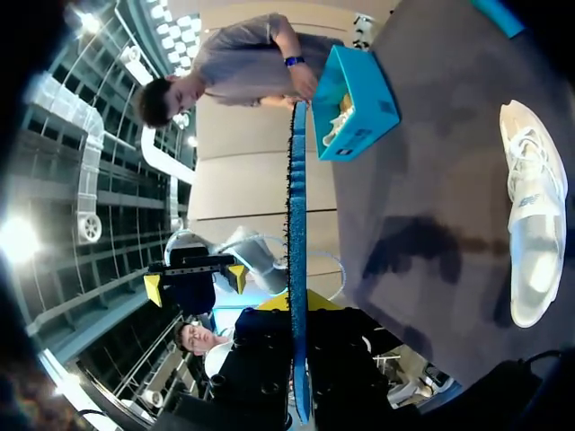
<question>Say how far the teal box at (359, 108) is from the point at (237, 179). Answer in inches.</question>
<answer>Looks like 60.9 inches.</answer>
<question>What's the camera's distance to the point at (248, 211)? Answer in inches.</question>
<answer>I'd say 64.8 inches.</answer>
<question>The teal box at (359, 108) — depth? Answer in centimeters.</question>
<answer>Maybe 38.4 centimeters.</answer>
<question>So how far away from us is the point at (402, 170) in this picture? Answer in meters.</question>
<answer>Roughly 0.440 meters.</answer>
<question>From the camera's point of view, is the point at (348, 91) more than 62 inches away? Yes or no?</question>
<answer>No</answer>
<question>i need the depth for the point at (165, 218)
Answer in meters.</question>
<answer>Close to 5.341 meters.</answer>
